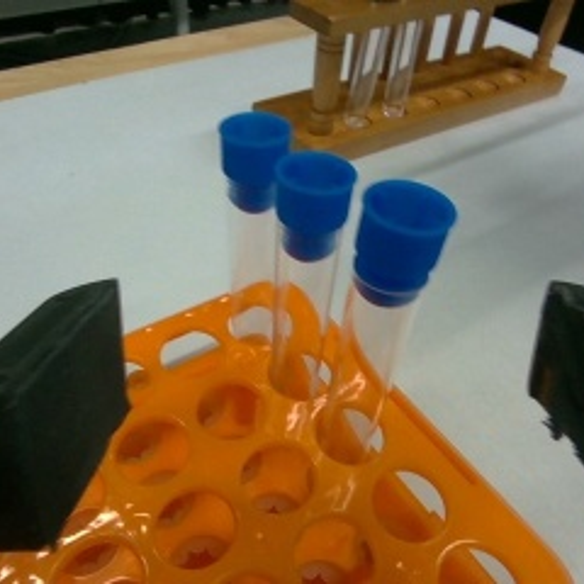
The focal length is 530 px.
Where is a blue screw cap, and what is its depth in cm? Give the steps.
Location: (251, 130)
Opposite edges: (255, 113), (255, 212)
Span in the image = 212 - 113 = 99 px
Real span ~ 2.3 cm
Depth = focal length * real span / span in the image = 530 * 2.3 / 99 = 12.3 cm
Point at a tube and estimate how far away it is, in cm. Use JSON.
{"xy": [407, 222], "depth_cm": 9.3}
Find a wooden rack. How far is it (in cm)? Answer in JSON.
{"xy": [483, 79], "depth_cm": 38.8}
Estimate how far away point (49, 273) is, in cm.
24.1
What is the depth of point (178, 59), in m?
0.462
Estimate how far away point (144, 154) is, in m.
0.316
